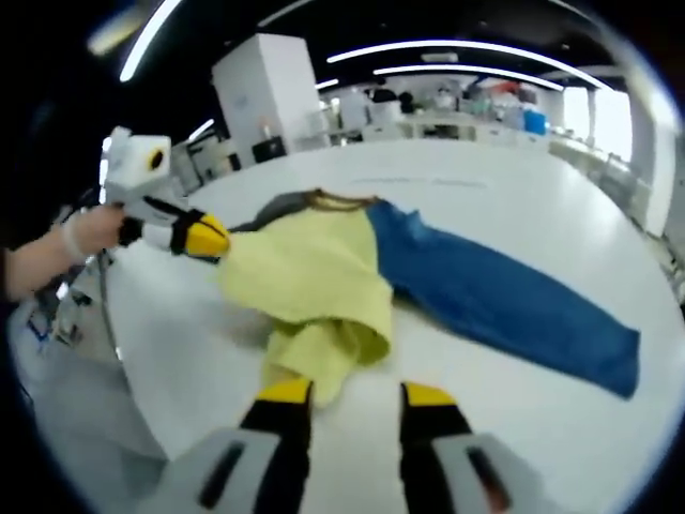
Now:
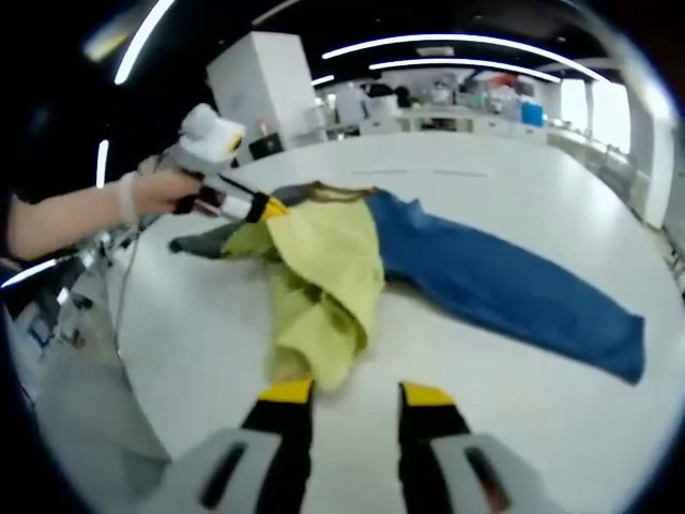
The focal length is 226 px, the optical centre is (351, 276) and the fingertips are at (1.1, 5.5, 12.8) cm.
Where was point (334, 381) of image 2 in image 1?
[331, 394]
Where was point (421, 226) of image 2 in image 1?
[420, 238]
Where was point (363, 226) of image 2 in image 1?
[363, 237]
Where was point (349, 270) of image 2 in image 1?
[349, 282]
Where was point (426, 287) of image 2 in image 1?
[424, 301]
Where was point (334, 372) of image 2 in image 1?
[331, 383]
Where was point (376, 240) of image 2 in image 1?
[375, 252]
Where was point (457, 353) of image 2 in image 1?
[454, 368]
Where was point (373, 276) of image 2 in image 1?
[373, 288]
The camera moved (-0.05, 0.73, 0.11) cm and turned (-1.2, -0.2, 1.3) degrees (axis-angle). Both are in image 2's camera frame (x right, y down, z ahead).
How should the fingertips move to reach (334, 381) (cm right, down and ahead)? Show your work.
Same point in image 1: (331, 394)
Lens distortion: small
Without the rotation = (331, 394) rotated by (1.2, 0.2, -1.3) degrees = (335, 388)
Parallax in y = 388 - 381 = 7 px, too small to triangulate
Depth ~ 13.5 cm
Right of the camera ~ -1.1 cm
Down from the camera ~ 6.8 cm
Offset = (right, down, depth) - fingertips = (-1.1, 6.8, 13.5) - (1.1, 5.5, 12.8) = (-2.2, 1.3, 0.7) cm
Is that point where the fingertips would close? maybe
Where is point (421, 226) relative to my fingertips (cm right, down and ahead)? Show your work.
Same point in image 1: (420, 238)
Lens distortion: small
Without the rotation = (420, 238) rotated by (1.2, 0.2, -1.3) degrees = (420, 231)
Parallax in y = 231 - 226 = 5 px, too small to triangulate
Depth ~ 25.3 cm
Right of the camera ~ 8.2 cm
Down from the camera ~ -5.9 cm
Offset = (right, down, depth) - fingertips = (8.2, -5.9, 25.3) - (1.1, 5.5, 12.8) = (7.1, -11.4, 12.5) cm
Is that point where the fingertips would close? no
